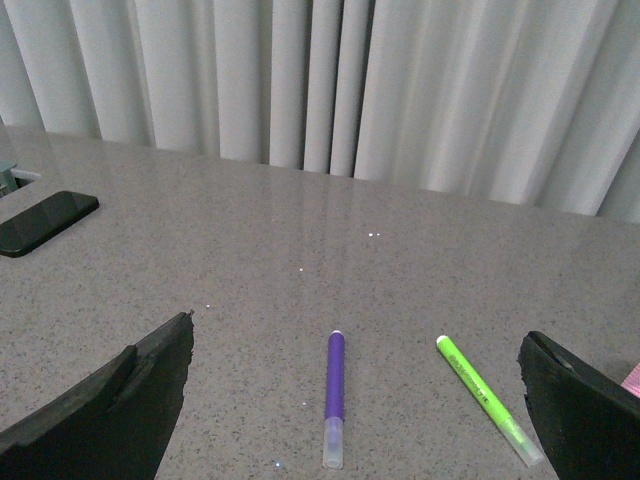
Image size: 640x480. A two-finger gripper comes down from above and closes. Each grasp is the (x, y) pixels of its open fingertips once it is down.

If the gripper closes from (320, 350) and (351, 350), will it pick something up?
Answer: Yes

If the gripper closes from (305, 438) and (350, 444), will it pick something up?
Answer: No

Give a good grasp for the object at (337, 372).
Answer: [[315, 372], [354, 375]]

